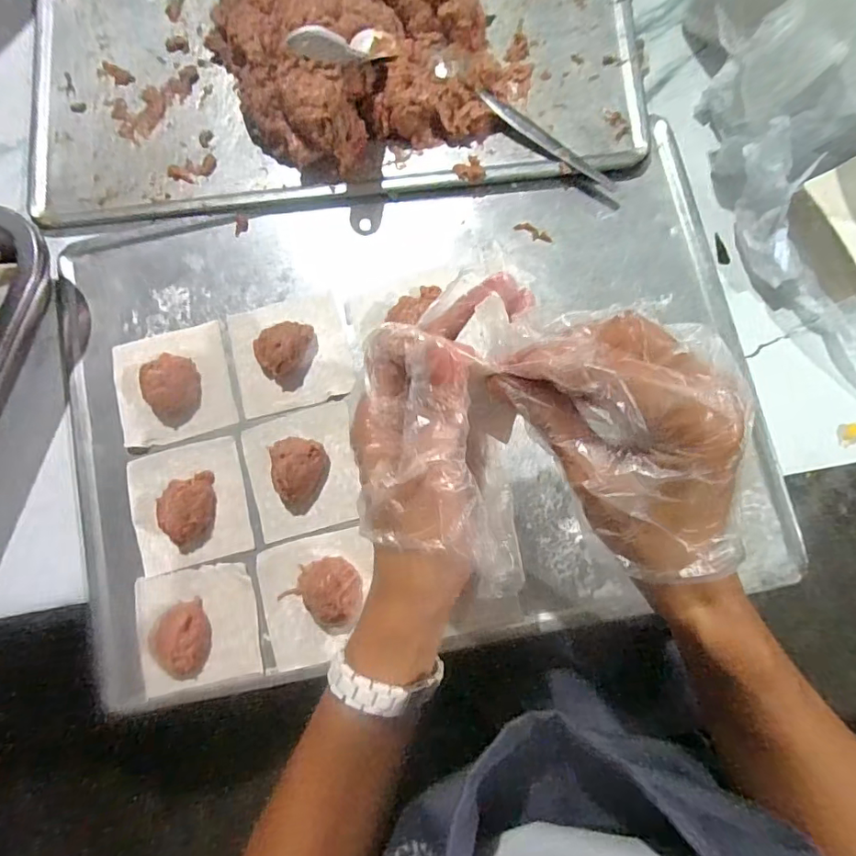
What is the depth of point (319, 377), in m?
0.339
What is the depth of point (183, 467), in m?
0.326
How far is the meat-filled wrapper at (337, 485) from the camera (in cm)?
33.5
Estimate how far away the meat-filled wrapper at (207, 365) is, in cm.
35.4
